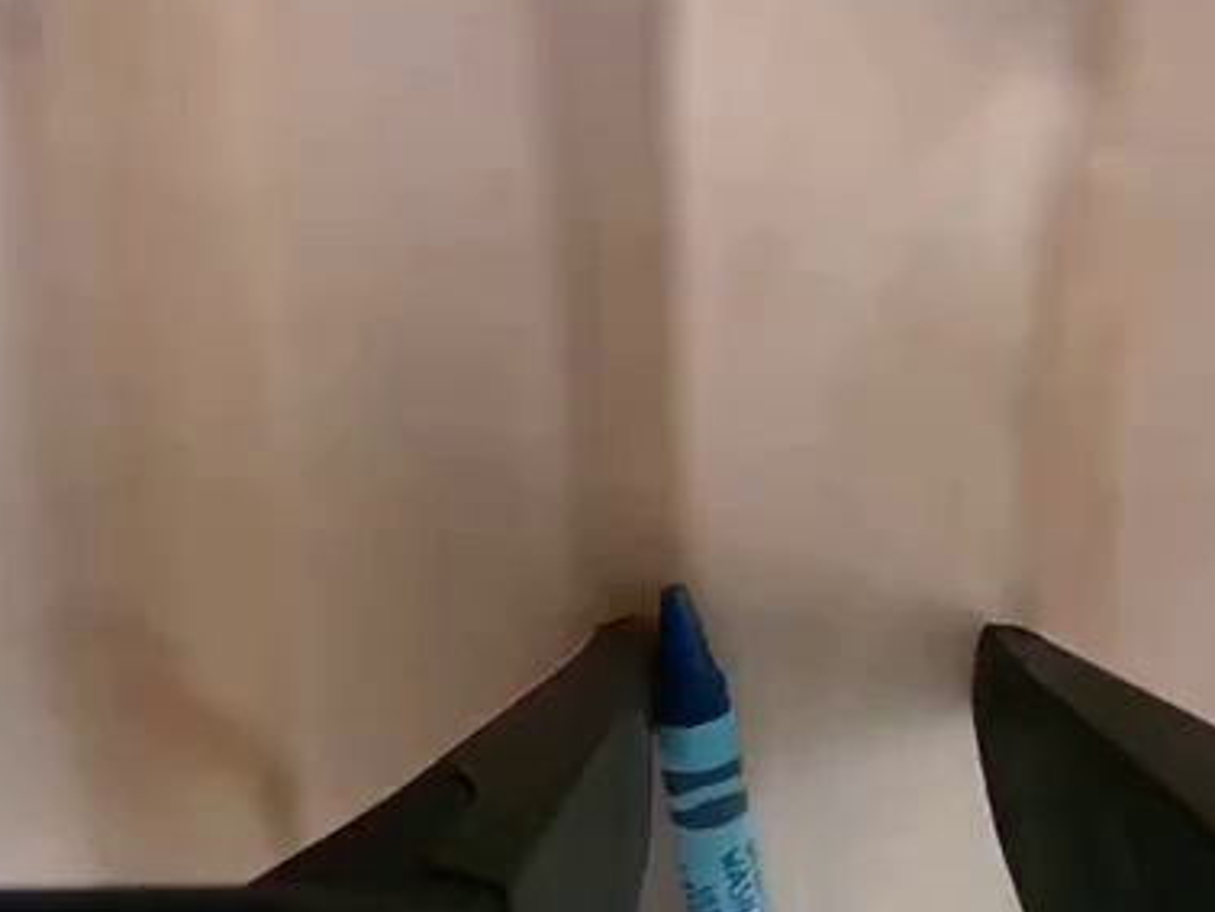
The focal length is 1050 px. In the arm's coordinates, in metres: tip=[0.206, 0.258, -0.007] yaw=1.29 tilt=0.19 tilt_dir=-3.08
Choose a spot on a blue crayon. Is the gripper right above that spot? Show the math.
Blue crayon: at (697, 787)
Where the gripper would land: (832, 659)
Offset right in the picture ≈ -0.013 m
Offset up in the picture ≈ -0.012 m
Picture right, in the arm's axes = (cos(yaw), sin(yaw)) = (cos(1.29), sin(1.29)) = (0.277, 0.961)
Picture up, in the arm's axes = (-sin(yaw), cos(yaw)) = (-0.961, 0.277)
Move = offset right × picture right + offset up × picture up = -0.013 × (0.277, 0.961) + (-0.012) × (-0.961, 0.277) = (0.008, -0.016) m
New position = tip + move = (0.206, 0.258) + (0.008, -0.016) = (0.214, 0.242) m
Distance to move = √(0.008² + (-0.016)²) = 0.018 m
Lined up (within 0.02 m)? 0.018 < 0.02, so yes
